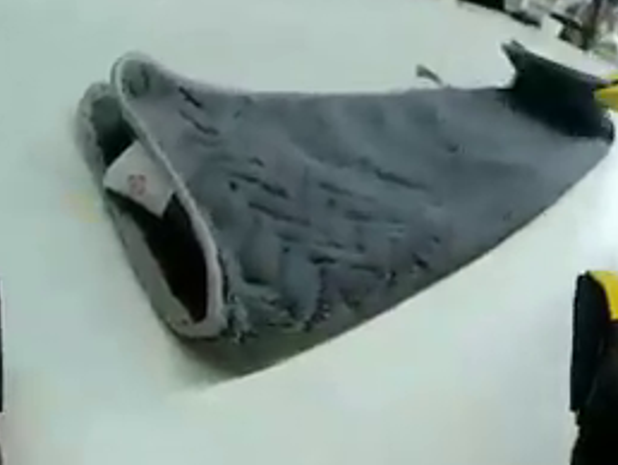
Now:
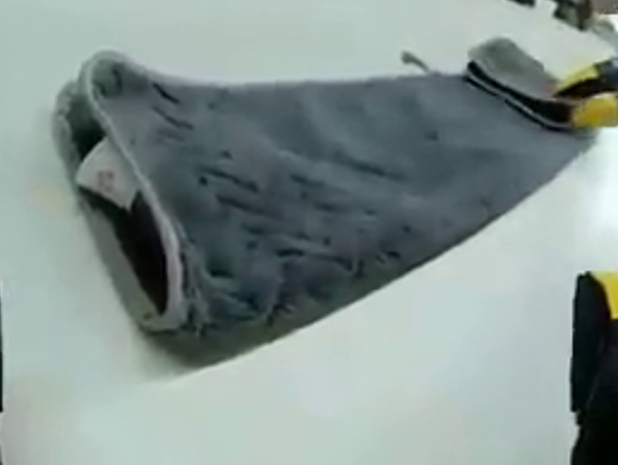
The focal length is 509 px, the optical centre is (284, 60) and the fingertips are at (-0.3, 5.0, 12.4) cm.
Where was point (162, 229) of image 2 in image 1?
[200, 234]
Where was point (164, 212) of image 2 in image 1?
[201, 216]
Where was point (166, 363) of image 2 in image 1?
[199, 370]
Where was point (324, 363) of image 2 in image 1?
[355, 371]
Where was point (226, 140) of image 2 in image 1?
[253, 147]
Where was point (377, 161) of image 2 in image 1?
[401, 172]
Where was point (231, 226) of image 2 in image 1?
[263, 232]
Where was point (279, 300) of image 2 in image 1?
[316, 308]
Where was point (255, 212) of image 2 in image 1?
[284, 218]
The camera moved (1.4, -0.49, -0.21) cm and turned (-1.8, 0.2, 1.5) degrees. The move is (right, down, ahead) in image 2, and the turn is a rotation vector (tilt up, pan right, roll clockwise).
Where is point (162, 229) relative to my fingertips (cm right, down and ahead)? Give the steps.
In image 1: (200, 234)
Lens distortion: too large to triangulate
Depth: about 16.0 cm
Right of the camera: about -4.1 cm
Down from the camera: about 5.7 cm
From the fingertips = (right, down, depth) - fingertips = (-4.1, 5.7, 16.0) - (-0.3, 5.0, 12.4) = (-3.8, 0.7, 3.6) cm
Between the fingers? no
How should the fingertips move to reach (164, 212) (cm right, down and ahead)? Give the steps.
In image 1: (201, 216)
Lens distortion: too large to triangulate
Depth: about 16.8 cm
Right of the camera: about -4.2 cm
Down from the camera: about 5.3 cm
From the fingertips = (right, down, depth) - fingertips = (-4.2, 5.3, 16.8) - (-0.3, 5.0, 12.4) = (-3.9, 0.3, 4.4) cm
Between the fingers? no
